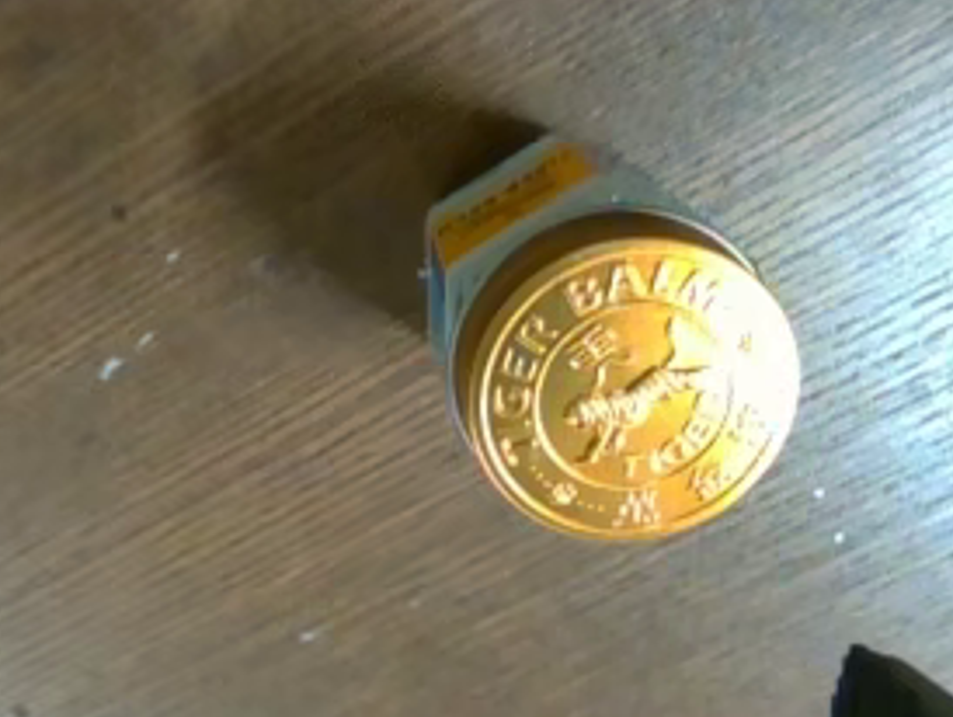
the gold-lidded jar at (606, 325) measured width (mm): 37
the gold-lidded jar at (606, 325) distance from viewpoint (mm): 127
